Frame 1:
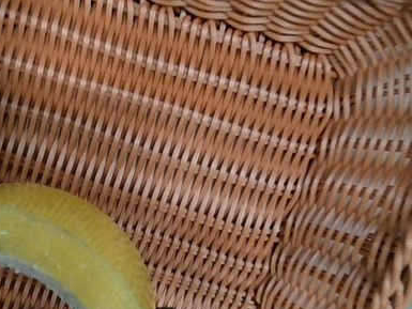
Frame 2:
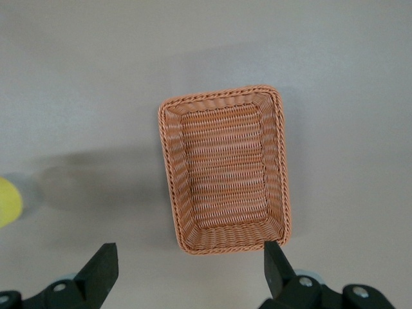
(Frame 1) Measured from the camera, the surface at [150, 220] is 21.4 centimetres away.
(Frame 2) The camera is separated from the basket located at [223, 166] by 56.0 centimetres.
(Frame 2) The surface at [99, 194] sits 59.7 centimetres from the camera.
